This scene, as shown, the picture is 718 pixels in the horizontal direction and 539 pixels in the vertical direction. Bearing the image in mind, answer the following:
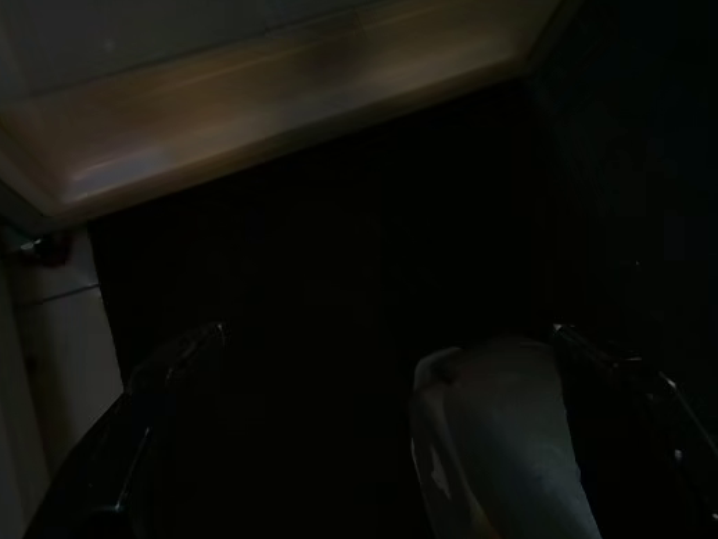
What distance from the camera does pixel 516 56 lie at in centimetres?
62.3

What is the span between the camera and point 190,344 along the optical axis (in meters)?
0.10

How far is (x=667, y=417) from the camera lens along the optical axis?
0.08 m

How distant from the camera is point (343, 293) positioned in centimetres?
52.3

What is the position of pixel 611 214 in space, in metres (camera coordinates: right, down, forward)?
(0.256, -0.056, 0.569)

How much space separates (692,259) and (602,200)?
0.10 meters

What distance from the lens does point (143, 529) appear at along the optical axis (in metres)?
0.07

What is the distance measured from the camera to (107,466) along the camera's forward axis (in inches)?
2.73

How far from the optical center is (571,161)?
23.28 inches

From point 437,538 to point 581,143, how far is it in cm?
42.3

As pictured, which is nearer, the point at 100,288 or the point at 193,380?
the point at 193,380

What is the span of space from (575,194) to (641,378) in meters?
0.53

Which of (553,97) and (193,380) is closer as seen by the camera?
(193,380)

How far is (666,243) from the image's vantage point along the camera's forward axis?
55.7 cm

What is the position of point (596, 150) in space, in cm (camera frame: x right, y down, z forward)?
(25.3, -12.6, 60.0)

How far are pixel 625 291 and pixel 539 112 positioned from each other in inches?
8.47

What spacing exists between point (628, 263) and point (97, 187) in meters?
0.52

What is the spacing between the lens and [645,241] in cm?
55.7

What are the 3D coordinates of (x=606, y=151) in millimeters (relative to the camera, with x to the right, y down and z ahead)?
(263, -125, 599)

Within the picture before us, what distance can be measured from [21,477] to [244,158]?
338mm

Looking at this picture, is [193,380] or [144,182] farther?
[144,182]
